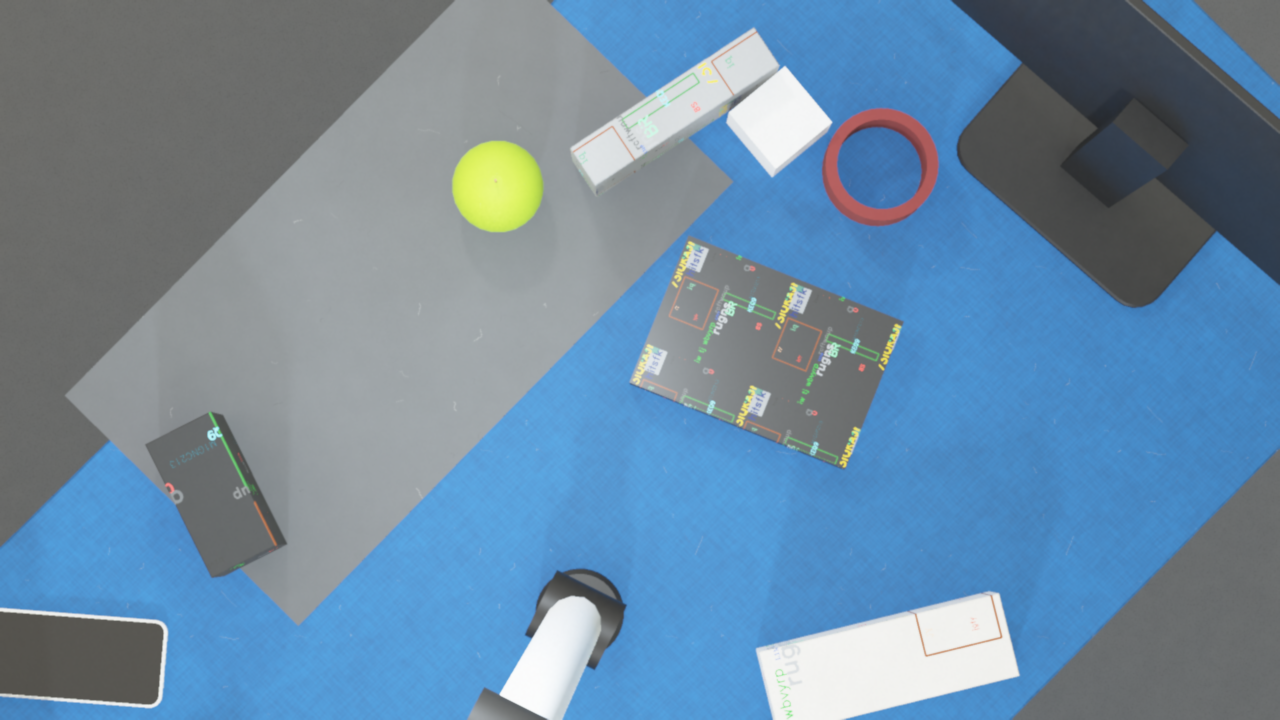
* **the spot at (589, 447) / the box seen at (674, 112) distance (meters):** 0.30
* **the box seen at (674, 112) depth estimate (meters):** 2.37
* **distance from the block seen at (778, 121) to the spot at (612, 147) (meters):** 0.14
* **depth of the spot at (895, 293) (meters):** 2.45
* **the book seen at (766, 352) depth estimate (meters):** 2.42
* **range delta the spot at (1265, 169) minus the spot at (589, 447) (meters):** -0.36
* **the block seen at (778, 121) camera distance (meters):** 2.40
